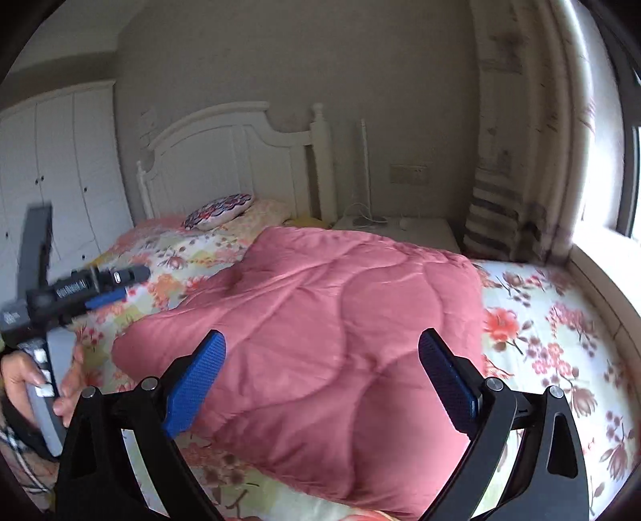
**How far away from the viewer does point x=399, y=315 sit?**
18.0 cm

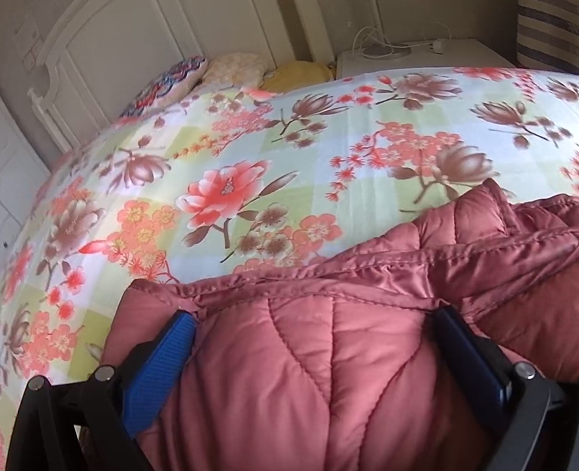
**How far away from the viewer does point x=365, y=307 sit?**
10.0 cm

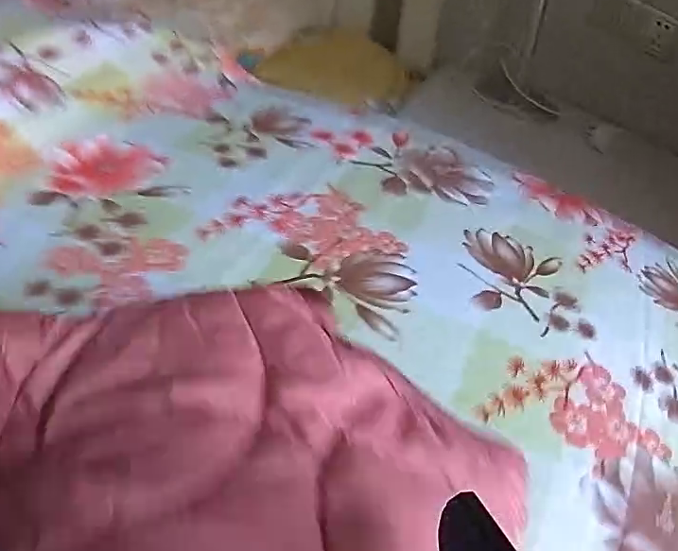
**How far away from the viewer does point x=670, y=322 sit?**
30.6 cm

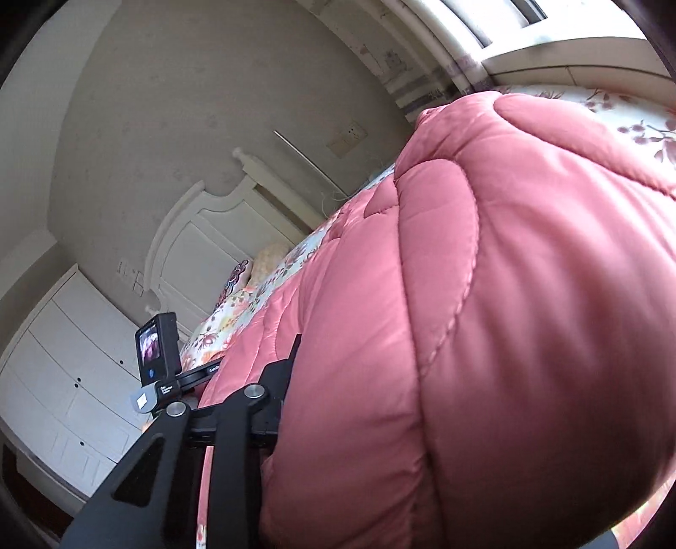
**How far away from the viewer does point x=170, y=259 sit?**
141.2 cm

